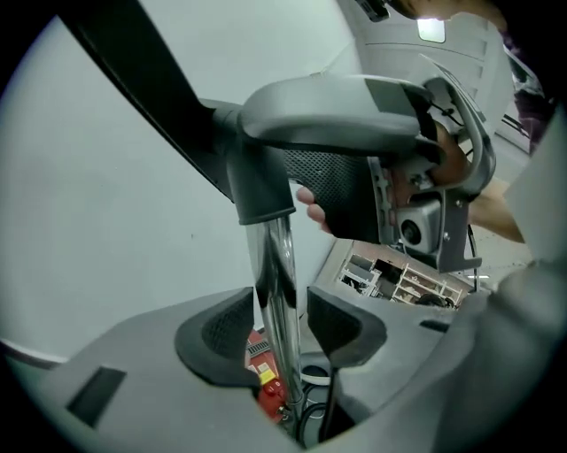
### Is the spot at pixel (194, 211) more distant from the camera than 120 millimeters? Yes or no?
yes

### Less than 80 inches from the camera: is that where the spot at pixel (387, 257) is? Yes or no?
no

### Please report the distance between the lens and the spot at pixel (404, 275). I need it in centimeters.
around 462.3 centimeters

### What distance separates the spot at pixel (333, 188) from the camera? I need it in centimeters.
around 11.5 centimeters

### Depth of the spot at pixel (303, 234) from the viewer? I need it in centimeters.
around 69.1 centimeters

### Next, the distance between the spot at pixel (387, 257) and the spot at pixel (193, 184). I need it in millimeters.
around 7024 millimeters

